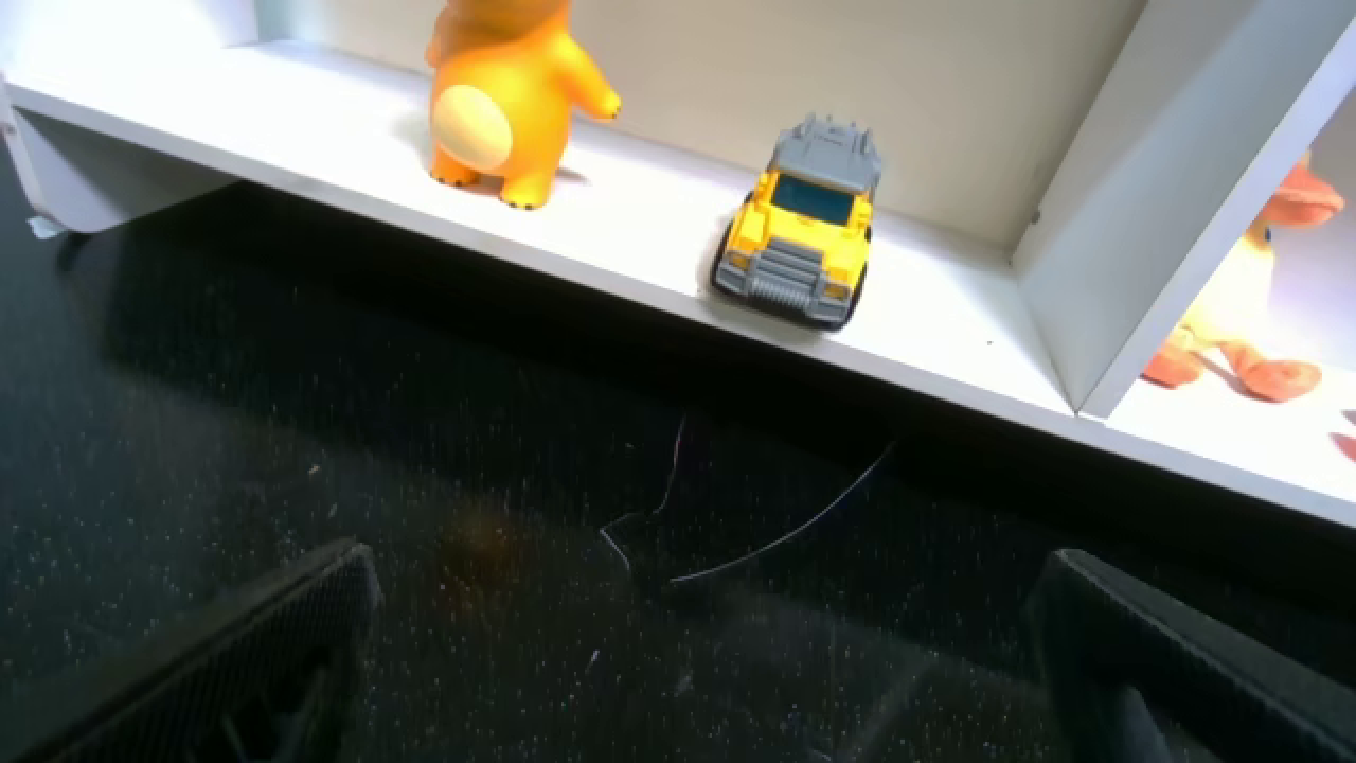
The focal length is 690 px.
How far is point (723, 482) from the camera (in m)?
0.346
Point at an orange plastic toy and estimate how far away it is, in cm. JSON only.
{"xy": [1225, 314], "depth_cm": 32.2}
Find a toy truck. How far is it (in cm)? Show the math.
Position in the image: (789, 265)
Opposite edges: (749, 197), (870, 237)
Size in the image = sqrt((870 - 749)^2 + (237 - 197)^2) = 127 px
Actual size ≈ 5.2 cm
Depth = focal length * actual size / size in the image = 690 * 5.2 / 127 = 28.3 cm
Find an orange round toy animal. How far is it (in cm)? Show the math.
Position in the image: (511, 62)
Opposite edges: (433, 104), (619, 104)
Size in the image = 619 - 433 = 186 px
Actual size ≈ 8.5 cm
Depth = focal length * actual size / size in the image = 690 * 8.5 / 186 = 31.5 cm
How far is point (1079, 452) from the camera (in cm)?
42.7
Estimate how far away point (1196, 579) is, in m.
0.353
